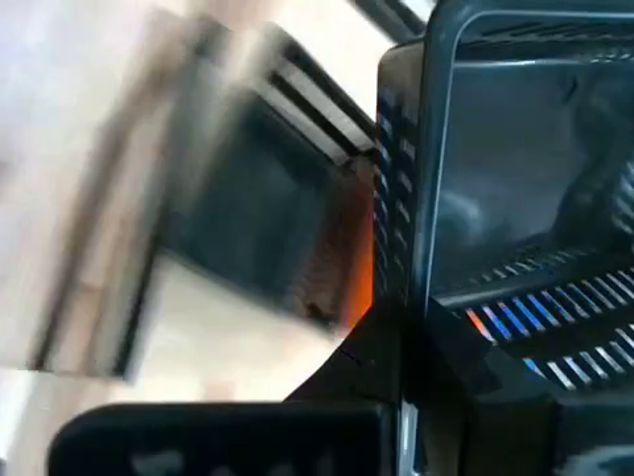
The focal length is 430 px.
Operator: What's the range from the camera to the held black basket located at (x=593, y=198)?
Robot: Approximately 188 mm.
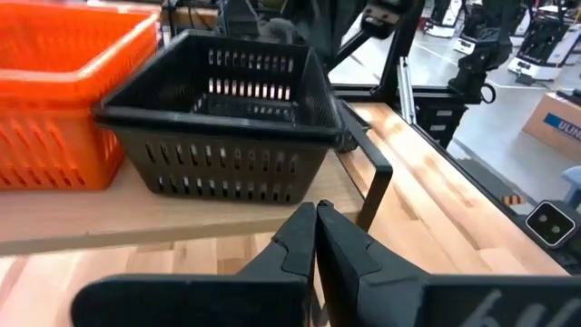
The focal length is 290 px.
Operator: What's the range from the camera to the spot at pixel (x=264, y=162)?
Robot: Approximately 149 mm.
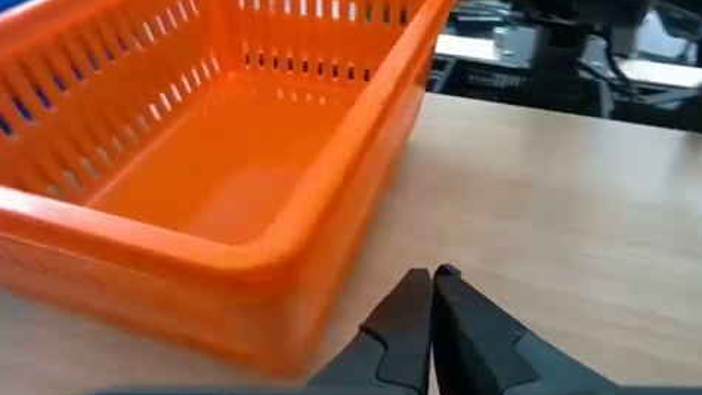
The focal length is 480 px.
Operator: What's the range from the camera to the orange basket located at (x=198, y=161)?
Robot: Approximately 194 mm.
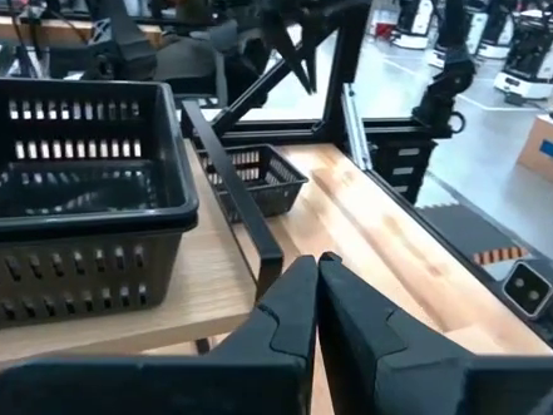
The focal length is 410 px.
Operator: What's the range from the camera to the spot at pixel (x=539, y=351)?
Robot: Approximately 379 mm.
